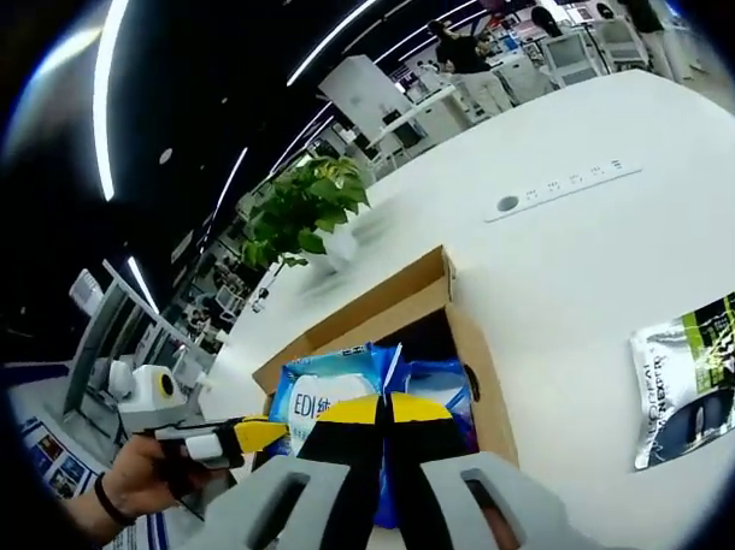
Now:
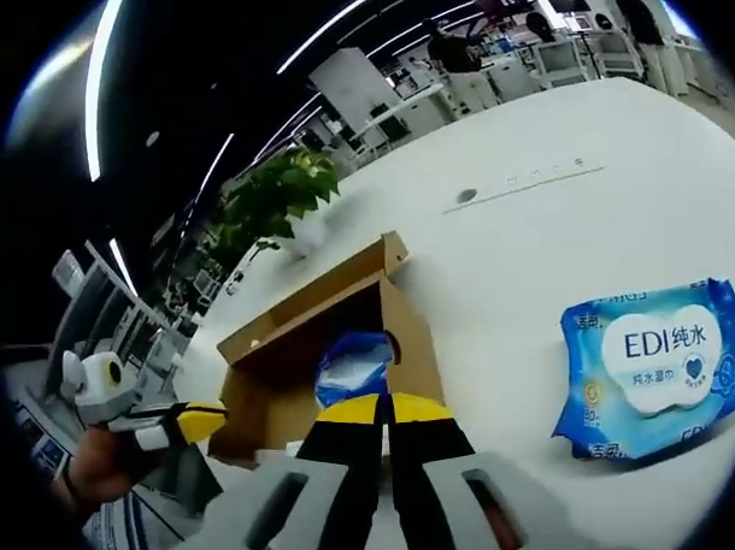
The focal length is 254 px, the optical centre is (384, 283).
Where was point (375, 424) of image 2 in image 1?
on the gripper
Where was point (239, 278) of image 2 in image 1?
[264, 295]
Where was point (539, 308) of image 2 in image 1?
[600, 323]
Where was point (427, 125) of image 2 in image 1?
[442, 129]
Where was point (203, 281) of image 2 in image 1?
[224, 296]
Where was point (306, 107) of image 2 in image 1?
[318, 118]
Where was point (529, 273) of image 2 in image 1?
[587, 287]
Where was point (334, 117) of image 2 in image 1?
[347, 126]
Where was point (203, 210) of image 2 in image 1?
[220, 225]
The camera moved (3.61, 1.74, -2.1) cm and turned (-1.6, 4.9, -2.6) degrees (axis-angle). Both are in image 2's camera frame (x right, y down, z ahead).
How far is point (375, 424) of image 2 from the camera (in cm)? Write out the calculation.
In image 1: it moves with the camera, so can't triangulate
Depth by eye ≈ 8.5 cm
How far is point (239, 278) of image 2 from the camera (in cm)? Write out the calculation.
In image 1: (264, 295)
Lens distortion: too large to triangulate
Depth by eye ≈ 113.3 cm
